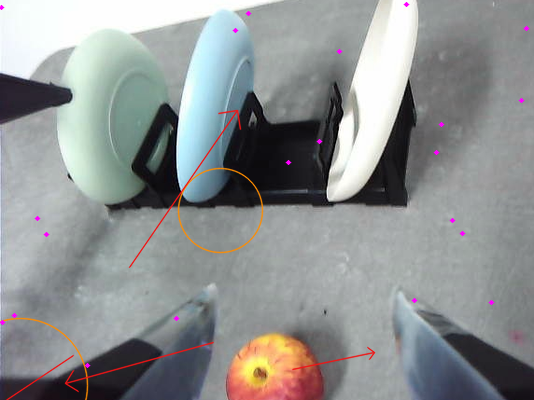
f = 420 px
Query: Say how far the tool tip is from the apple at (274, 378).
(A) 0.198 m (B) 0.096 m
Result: (A)
